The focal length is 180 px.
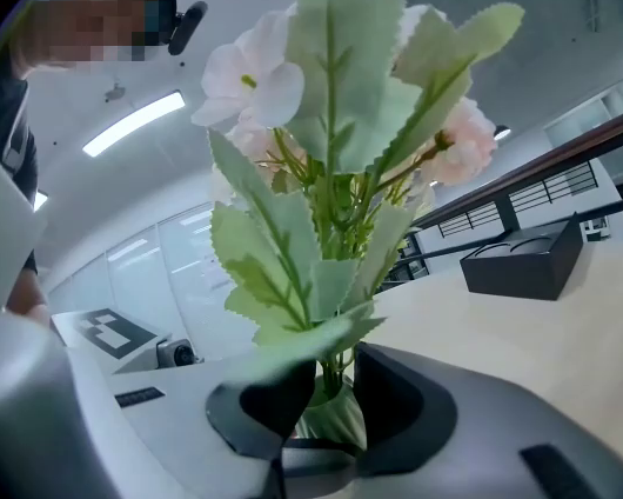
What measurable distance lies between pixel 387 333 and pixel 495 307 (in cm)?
23.0

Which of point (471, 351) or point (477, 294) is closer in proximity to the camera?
point (471, 351)

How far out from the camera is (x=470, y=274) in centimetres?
29.0

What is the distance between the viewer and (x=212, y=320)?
2006mm

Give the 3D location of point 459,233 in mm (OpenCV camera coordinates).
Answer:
(5260, -586, 5083)

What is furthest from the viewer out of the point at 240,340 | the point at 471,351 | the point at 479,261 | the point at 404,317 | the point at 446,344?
the point at 240,340

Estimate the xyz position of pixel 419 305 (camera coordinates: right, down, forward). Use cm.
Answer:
(28.2, 15.1, 40.7)

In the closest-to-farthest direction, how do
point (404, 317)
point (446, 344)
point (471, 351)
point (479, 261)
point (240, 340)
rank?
point (471, 351) < point (446, 344) < point (479, 261) < point (404, 317) < point (240, 340)

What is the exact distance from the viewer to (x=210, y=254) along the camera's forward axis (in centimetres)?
212.2

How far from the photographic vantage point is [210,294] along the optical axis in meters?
2.052

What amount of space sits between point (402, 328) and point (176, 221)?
2.741 meters

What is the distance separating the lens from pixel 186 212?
2.158m

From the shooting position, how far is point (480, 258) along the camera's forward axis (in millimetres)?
258

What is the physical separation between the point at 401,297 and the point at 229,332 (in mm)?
2161

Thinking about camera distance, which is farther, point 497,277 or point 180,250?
point 180,250

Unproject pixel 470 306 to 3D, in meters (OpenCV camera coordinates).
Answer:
(0.316, 0.117, 0.264)

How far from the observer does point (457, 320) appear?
9.89 inches

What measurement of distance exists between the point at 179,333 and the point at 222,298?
77.6cm

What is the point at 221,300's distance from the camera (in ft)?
6.757

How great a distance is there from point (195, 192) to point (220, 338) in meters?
1.909

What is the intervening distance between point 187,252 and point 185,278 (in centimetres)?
32.3

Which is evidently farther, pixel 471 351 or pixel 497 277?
pixel 497 277

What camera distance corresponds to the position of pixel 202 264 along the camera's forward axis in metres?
2.088
